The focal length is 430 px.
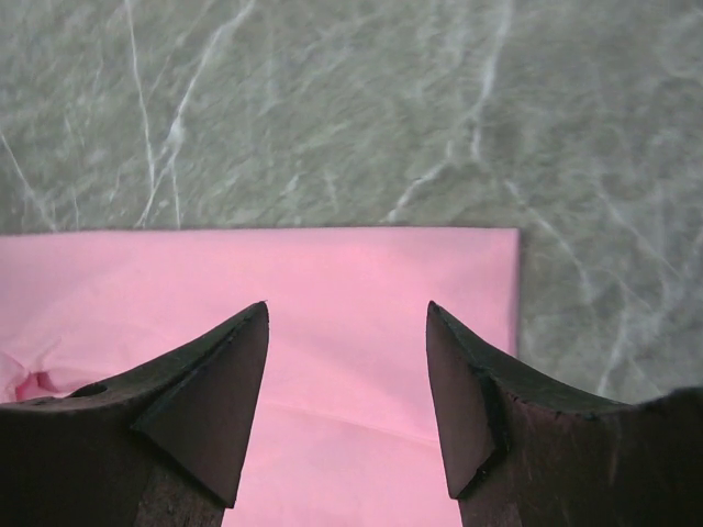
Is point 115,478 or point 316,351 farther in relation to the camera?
point 316,351

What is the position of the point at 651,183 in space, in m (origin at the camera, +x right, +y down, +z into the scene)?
(0.161, -0.043, 0.236)

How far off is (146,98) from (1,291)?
0.710ft

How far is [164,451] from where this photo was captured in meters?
0.072

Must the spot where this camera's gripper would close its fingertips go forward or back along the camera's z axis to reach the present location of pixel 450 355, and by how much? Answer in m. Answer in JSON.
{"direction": "back", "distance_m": 0.044}

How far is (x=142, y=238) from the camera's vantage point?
32.9 cm

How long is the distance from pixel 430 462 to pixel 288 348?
0.118 metres

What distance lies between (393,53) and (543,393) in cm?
25.4

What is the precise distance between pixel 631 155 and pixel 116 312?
1.212 feet

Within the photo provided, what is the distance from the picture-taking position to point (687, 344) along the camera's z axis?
0.762 ft

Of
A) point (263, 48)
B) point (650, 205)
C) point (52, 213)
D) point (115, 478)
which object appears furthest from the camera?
point (52, 213)

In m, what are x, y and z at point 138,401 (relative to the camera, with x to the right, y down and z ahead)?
(-0.035, 0.022, 0.068)

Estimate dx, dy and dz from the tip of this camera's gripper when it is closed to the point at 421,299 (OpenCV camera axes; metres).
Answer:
(0.043, 0.005, 0.122)

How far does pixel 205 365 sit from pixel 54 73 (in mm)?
384

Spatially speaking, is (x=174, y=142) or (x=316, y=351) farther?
(x=174, y=142)

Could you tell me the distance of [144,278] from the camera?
32.9 cm

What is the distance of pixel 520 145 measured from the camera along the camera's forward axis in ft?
0.835

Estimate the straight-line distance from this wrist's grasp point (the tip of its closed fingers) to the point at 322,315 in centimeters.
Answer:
14.3

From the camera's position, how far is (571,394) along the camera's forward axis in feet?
0.244

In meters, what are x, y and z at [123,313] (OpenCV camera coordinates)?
(-0.185, 0.041, 0.335)

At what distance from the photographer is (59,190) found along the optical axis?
0.352m

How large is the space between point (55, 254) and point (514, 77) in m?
0.373

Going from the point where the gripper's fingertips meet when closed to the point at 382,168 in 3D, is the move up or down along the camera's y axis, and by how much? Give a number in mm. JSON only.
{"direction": "up", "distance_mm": 78}

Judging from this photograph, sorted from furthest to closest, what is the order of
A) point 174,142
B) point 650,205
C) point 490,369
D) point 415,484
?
point 174,142
point 415,484
point 650,205
point 490,369

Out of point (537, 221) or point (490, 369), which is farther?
point (537, 221)

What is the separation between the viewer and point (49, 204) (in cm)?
35.5

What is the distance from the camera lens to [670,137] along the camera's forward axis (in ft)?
0.765
